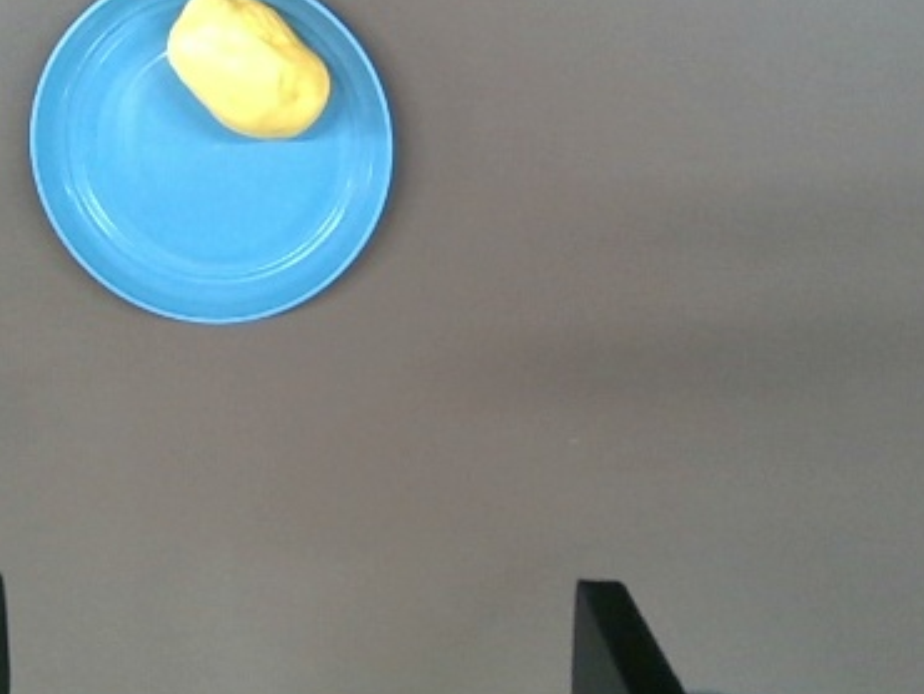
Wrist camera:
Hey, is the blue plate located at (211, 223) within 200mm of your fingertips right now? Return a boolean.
False

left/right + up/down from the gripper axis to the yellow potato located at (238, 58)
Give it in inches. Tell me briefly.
You'd move 1.9in left and 4.7in up.

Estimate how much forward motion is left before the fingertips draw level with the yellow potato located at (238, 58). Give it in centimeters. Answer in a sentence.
Along where the gripper points, the separation between its tips and the yellow potato located at (238, 58) is 34.4cm.

